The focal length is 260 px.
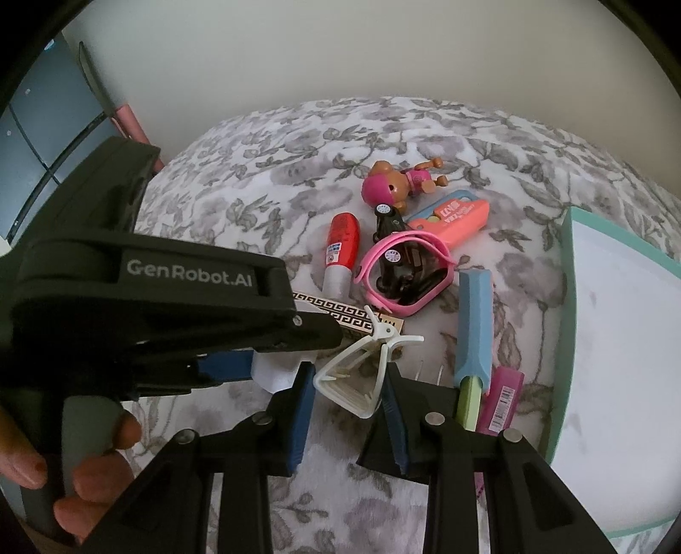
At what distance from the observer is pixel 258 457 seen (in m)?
0.061

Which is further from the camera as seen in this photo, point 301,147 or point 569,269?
point 301,147

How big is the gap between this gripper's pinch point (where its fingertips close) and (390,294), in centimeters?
6.1

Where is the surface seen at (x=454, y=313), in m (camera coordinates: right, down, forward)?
(0.072, 0.008, 0.162)

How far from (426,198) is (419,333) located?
0.129 metres

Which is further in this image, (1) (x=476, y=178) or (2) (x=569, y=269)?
(1) (x=476, y=178)

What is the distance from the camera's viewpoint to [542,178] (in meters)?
0.199

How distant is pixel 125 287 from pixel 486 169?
0.297 m

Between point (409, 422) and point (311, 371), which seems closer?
point (409, 422)

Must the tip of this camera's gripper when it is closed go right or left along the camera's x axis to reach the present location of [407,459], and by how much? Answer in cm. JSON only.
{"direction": "right", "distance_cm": 1.7}

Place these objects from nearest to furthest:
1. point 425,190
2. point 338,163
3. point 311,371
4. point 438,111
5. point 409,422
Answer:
point 409,422, point 311,371, point 425,190, point 338,163, point 438,111

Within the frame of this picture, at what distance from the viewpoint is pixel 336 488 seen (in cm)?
12.5

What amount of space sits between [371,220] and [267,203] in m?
0.129

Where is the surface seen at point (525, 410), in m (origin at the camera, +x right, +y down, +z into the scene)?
(0.108, 0.066, 0.120)

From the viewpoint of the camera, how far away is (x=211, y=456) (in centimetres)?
6.1

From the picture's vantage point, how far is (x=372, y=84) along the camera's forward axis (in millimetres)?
386

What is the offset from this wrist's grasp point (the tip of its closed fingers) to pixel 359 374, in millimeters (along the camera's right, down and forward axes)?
(7, 9, 26)

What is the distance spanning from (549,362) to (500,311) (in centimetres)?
5.0

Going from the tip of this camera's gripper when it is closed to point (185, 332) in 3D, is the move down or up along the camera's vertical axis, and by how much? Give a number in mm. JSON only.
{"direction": "up", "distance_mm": 28}

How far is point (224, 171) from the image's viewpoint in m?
0.364

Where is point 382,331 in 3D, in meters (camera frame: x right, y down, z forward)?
(0.020, 0.017, 0.140)

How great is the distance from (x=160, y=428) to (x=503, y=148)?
43.8cm

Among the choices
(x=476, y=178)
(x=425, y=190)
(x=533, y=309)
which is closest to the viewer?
(x=533, y=309)

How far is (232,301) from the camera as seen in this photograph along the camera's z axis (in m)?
0.062

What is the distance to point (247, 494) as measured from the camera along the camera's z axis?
0.046 m

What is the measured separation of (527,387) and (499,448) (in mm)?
91

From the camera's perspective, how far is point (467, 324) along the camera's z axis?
12.1 centimetres
